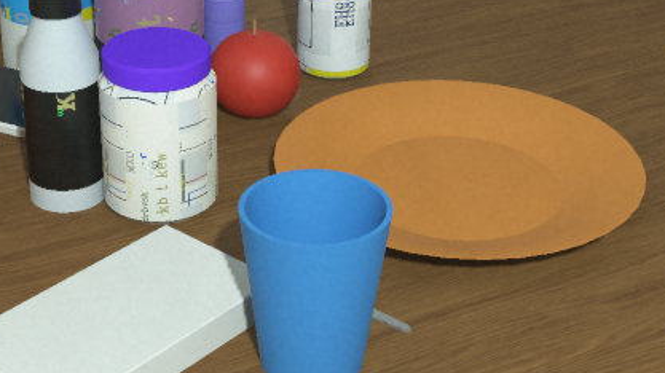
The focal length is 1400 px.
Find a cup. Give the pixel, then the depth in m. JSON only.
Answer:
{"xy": [313, 281], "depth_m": 0.664}

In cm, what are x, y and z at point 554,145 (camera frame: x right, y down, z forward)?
(14.6, -2.7, 92.3)

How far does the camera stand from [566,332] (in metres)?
0.757

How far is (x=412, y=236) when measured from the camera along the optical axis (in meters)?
0.823

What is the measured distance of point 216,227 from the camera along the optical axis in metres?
0.841

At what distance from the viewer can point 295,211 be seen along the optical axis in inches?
28.37

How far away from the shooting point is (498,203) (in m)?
0.867

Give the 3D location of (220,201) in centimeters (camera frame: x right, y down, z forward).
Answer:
(-6.9, 0.9, 86.7)

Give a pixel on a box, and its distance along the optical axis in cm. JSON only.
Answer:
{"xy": [109, 333], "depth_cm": 70.9}

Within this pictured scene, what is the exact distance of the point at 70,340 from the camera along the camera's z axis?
2.309 feet

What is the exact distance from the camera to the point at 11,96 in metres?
0.967

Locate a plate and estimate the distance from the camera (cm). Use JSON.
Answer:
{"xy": [474, 166], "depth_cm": 90.7}

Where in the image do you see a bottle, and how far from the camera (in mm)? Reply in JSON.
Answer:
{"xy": [61, 101], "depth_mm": 814}

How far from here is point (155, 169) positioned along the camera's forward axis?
2.677 ft

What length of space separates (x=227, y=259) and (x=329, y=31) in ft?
0.907
